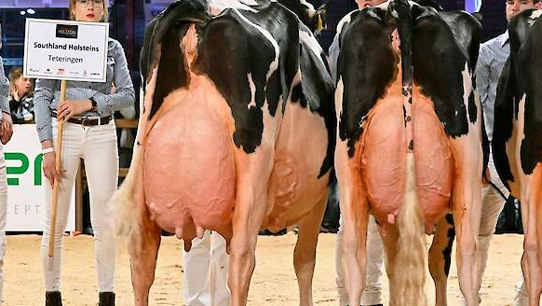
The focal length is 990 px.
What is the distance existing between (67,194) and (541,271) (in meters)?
2.88

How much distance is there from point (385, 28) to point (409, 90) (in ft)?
1.11

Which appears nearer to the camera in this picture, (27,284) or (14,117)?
(27,284)

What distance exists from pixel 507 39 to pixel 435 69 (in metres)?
1.58

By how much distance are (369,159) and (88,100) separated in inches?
80.4

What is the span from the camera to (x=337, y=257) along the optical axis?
619cm

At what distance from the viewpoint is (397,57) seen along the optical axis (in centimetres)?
471

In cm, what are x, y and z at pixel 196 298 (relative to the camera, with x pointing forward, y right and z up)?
(610, -45, -89)

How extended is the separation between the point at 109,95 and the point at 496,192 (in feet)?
7.95

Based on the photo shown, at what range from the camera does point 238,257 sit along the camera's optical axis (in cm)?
467

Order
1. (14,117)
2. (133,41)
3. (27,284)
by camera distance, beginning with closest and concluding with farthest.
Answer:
(27,284) → (14,117) → (133,41)

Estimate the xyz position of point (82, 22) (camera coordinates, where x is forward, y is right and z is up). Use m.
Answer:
(6.21, -1.18, 0.81)

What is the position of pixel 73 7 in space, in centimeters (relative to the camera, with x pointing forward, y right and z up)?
(638, -127, 93)

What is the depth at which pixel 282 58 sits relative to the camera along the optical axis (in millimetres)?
5002

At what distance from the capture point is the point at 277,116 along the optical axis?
4.80 m

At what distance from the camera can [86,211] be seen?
37.5 feet

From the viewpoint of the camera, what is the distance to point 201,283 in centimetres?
611

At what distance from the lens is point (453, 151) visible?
4.68 meters

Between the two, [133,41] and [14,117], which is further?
[133,41]

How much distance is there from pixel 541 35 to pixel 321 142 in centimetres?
128

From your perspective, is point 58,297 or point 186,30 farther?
point 58,297

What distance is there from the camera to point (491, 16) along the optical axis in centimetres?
1944

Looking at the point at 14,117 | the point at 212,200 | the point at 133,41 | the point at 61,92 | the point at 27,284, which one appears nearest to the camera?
the point at 212,200
